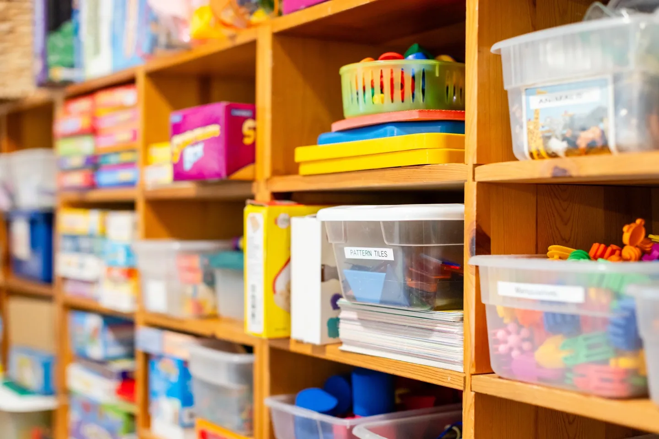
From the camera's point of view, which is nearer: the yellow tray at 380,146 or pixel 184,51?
the yellow tray at 380,146
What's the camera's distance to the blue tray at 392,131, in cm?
About 207 centimeters.
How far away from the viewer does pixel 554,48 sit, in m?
Looks like 1.76 meters.
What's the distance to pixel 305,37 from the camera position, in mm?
Approximately 2411 millimeters.
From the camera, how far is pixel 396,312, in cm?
Maybe 203 centimeters.
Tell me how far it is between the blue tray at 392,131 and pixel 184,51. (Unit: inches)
Estimated: 32 inches.
